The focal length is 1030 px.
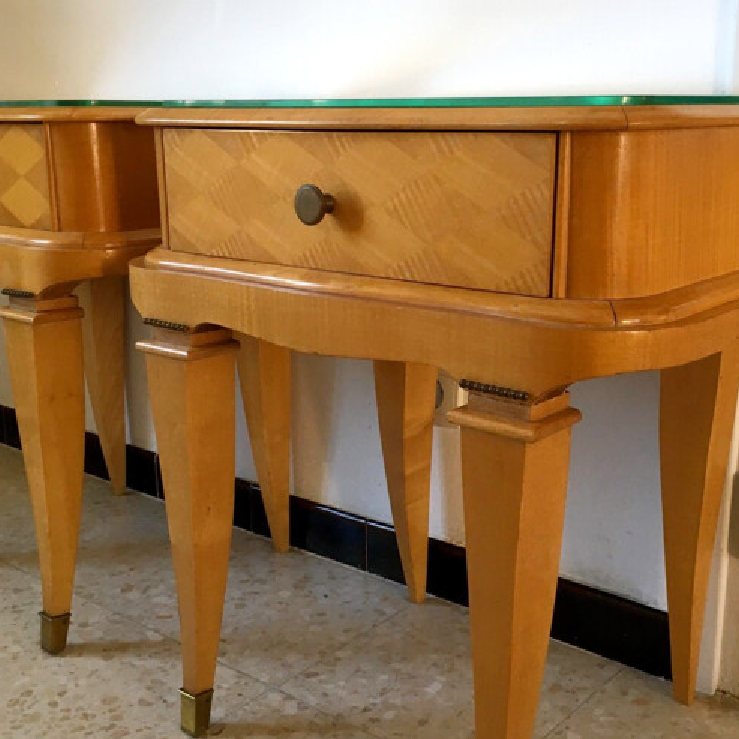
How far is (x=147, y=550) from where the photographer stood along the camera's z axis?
174cm

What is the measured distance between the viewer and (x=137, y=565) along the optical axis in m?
1.68

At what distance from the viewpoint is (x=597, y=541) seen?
1.37 metres

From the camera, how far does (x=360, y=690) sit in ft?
4.28

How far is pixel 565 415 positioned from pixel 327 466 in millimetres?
864

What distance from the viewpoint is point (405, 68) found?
1.43m

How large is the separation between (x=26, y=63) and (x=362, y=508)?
3.55 ft

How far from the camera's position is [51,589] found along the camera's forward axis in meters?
1.39

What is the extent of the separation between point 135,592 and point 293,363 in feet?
1.43

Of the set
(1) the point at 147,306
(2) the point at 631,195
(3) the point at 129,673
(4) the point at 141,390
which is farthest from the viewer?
(4) the point at 141,390

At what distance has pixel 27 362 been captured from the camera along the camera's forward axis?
134 cm

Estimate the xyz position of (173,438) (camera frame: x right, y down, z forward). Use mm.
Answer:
(-218, 77, 1160)

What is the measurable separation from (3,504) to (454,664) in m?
0.99

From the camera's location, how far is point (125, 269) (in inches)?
51.9

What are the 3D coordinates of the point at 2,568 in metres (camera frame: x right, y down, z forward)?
(-0.59, 0.32, 1.68)

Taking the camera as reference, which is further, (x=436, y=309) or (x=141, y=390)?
(x=141, y=390)

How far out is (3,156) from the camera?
4.34ft

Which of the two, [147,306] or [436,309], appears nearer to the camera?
[436,309]

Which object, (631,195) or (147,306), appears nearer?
(631,195)

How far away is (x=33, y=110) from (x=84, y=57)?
2.17 feet

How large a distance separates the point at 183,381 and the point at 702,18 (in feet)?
2.31

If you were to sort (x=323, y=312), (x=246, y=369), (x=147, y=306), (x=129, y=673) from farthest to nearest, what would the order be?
(x=246, y=369)
(x=129, y=673)
(x=147, y=306)
(x=323, y=312)

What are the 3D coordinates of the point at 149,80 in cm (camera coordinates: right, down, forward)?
(-37, -49, 176)
